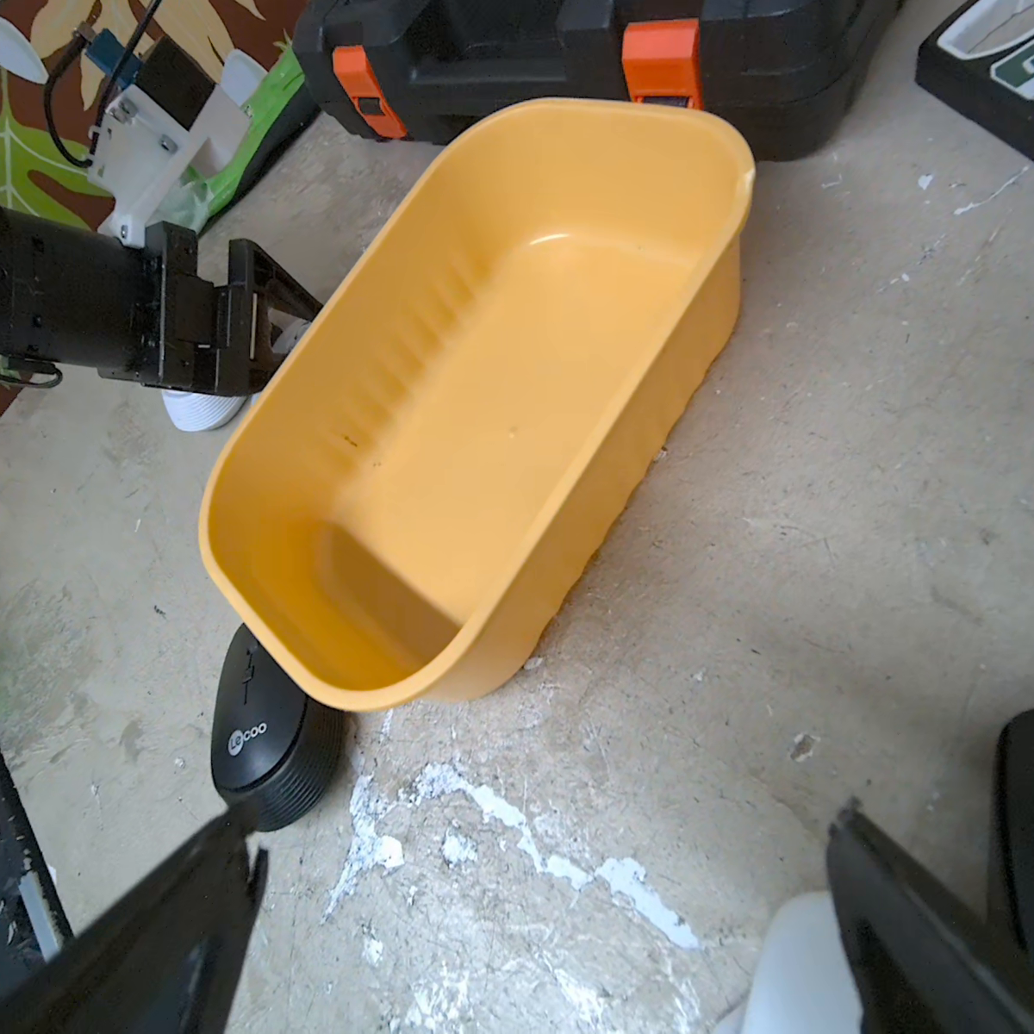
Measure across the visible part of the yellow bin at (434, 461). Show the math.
True size: about 24.8 cm
Edge pixels: (295, 679), (659, 107)
Size in pixels = sqrt((659 - 295)^2 + (679 - 107)^2) = 678 px
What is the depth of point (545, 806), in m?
0.21
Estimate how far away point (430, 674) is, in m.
0.18
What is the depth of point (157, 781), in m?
0.29
